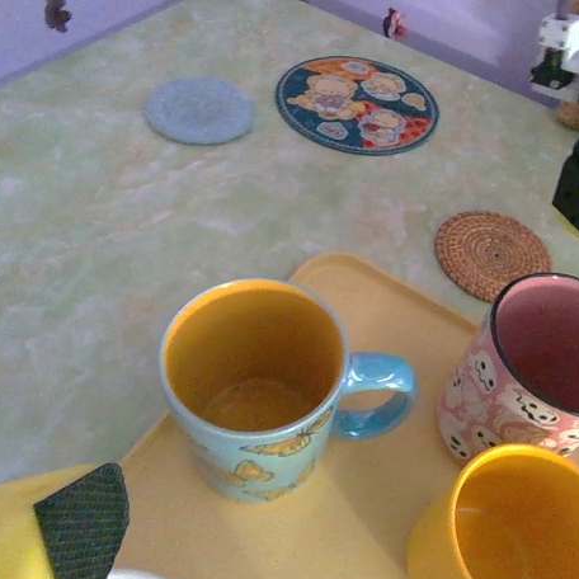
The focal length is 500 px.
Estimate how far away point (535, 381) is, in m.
0.317
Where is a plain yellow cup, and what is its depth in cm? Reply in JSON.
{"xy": [518, 536], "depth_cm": 29.5}
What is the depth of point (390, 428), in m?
0.295
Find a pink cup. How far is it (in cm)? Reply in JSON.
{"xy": [558, 367], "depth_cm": 30.6}
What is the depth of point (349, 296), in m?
0.396
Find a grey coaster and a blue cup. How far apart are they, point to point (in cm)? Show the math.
Grey coaster: pixel (191, 111), depth: about 49.8 cm
Blue cup: pixel (259, 367), depth: about 32.3 cm
Offset in the image plane: about 25.7 cm
Depth offset = 49.8 - 32.3 = 17.5 cm
Distance = sqrt(offset in the image plane^2 + depth offset^2) = sqrt(25.7^2 + 17.5^2) = 31.1 cm
